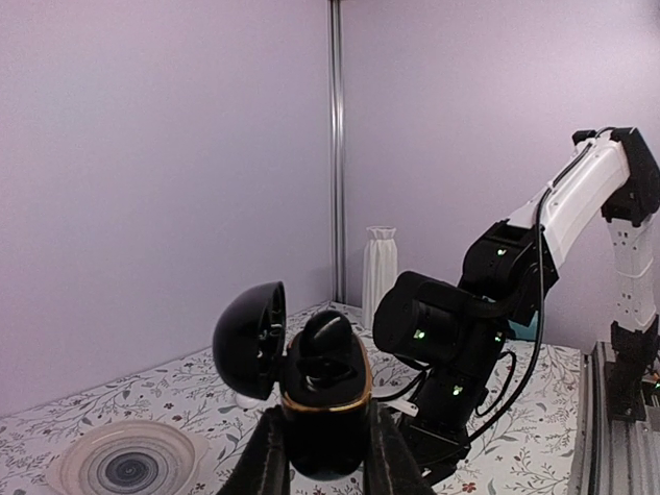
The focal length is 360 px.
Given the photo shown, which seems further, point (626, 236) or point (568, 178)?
point (626, 236)

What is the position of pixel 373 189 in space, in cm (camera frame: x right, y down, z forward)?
(12.1, -16.1, 96.9)

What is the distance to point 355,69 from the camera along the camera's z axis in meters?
0.940

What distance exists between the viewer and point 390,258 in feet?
2.607

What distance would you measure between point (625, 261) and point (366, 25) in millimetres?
889

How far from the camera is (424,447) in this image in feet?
0.882

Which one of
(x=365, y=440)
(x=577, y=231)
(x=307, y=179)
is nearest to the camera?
(x=365, y=440)

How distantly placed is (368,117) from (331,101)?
5.04 inches

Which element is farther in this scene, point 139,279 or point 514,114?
point 514,114

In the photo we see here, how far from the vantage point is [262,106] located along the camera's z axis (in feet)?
2.573

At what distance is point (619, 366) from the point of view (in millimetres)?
454

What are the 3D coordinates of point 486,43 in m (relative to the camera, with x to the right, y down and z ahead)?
(0.377, -0.488, 0.701)

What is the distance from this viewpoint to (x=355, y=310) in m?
0.974

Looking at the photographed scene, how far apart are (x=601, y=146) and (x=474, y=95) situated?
0.506 metres

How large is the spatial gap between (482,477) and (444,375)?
193 mm

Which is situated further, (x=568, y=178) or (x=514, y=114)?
(x=514, y=114)

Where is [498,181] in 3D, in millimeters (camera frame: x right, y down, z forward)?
(392, -151, 753)

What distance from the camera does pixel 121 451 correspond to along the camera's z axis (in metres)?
0.365

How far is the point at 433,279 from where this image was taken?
27.9 centimetres

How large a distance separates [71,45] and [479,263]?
2.255 feet

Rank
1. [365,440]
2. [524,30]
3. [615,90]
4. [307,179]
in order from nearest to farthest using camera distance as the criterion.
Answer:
[365,440] < [615,90] < [524,30] < [307,179]

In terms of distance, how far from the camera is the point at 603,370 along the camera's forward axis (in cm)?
52.6

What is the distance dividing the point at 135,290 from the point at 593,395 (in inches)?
33.54
